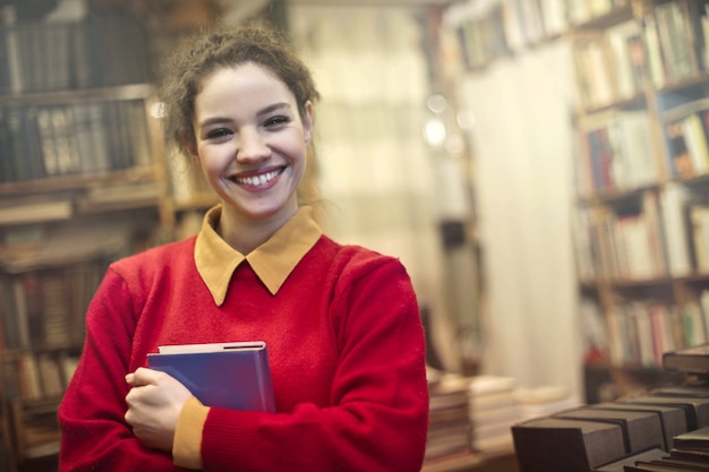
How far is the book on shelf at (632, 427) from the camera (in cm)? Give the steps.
Edge pixels: (555, 416), (661, 422)
True span ≈ 17.5 cm
Apparent span = √((661 − 555)² + (422 − 416)²) = 106 px
Focal length ≈ 820 px
Distance from the camera = focal length × true span ÷ apparent span = 820 × 17.5 ÷ 106 = 135.4 cm
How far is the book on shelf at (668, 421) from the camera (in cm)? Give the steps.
Edge pixels: (598, 404), (671, 447)
True span ≈ 14.2 cm
Apparent span = √((671 − 598)² + (447 − 404)²) = 85 px
Distance from the camera = focal length × true span ÷ apparent span = 820 × 14.2 ÷ 85 = 137.0 cm
